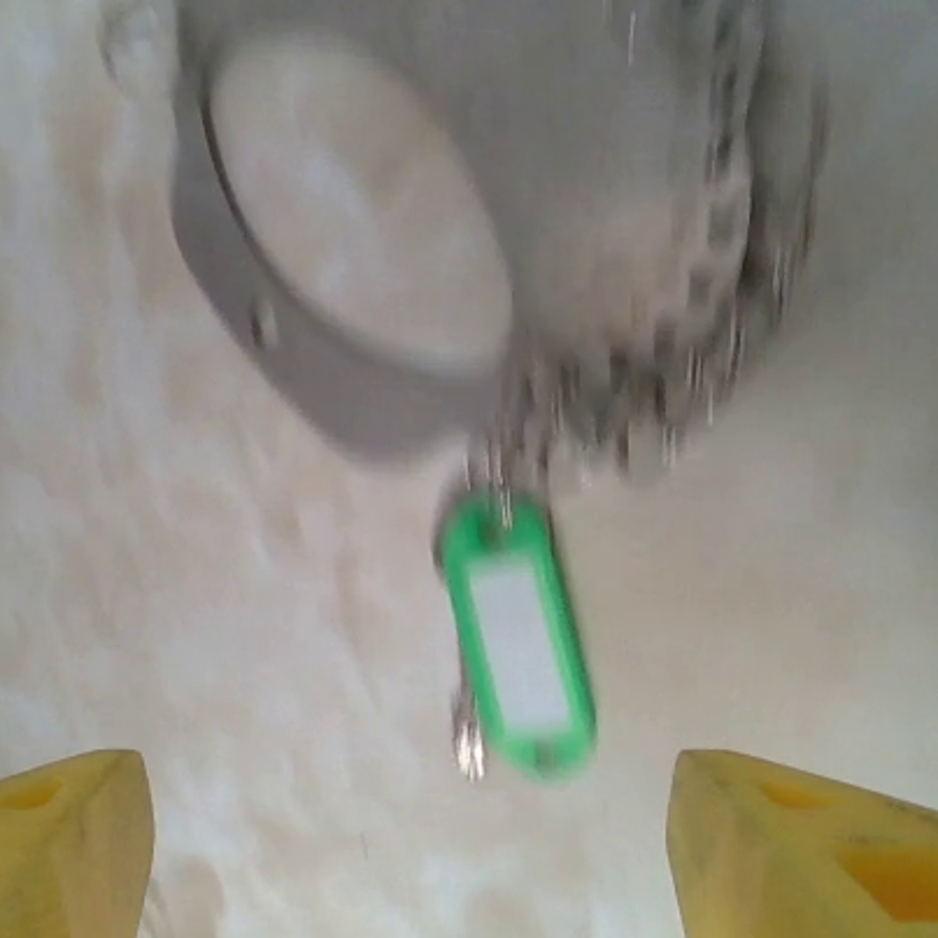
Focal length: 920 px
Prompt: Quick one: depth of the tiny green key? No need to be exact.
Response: That's 7 inches.

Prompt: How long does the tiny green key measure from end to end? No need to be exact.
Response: 2 inches or so.

